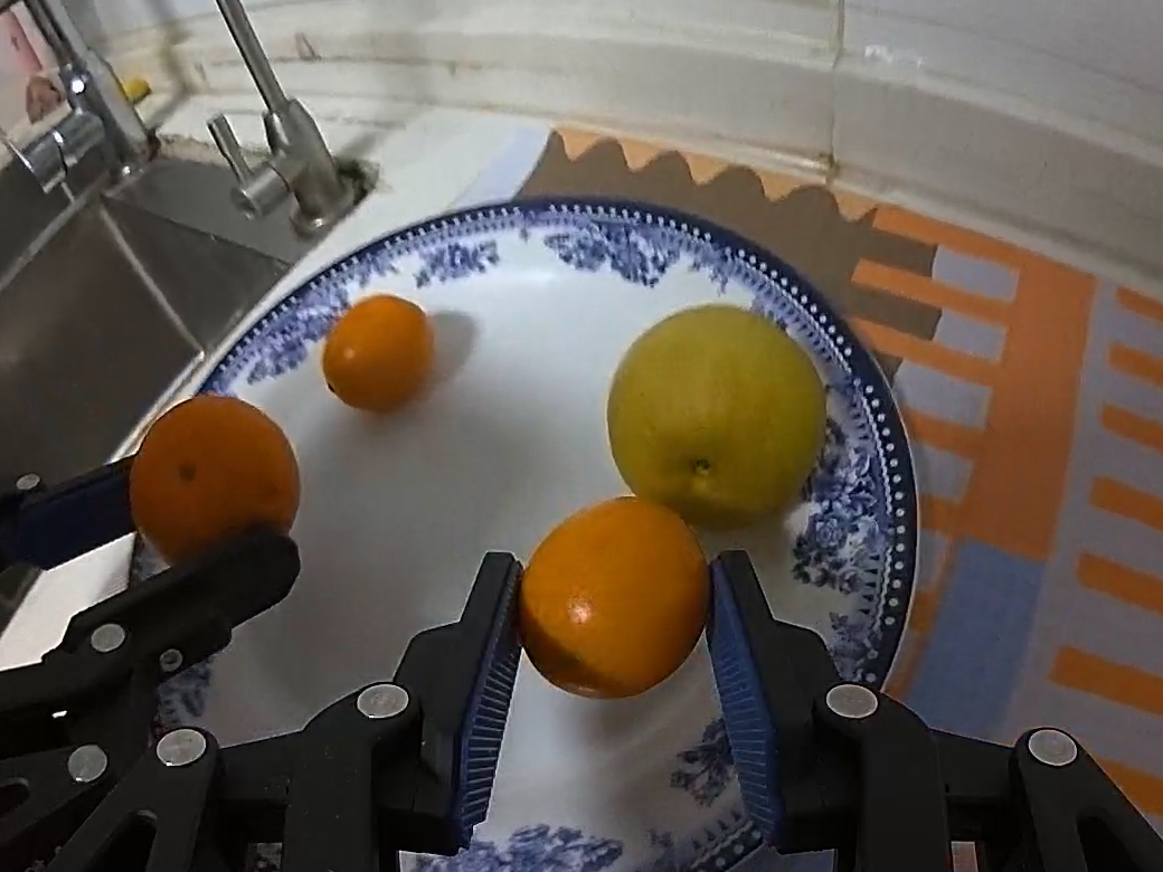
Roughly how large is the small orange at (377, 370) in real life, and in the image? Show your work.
Physical size ~ 3.5 cm
Endpoints: (377, 294), (377, 414)
Size in pixels = 414 - 294 = 120 px
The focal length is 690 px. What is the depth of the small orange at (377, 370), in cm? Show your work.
Depth = focal length * physical size / size in pixels = 690 * 3.5 / 120 = 20.1 cm
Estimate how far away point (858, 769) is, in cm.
6.7
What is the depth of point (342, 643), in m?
0.158
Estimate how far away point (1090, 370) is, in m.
0.172
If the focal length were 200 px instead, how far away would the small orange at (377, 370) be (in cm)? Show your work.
Depth = focal length * physical size / size in pixels = 200 * 3.5 / 120 = 5.8 cm
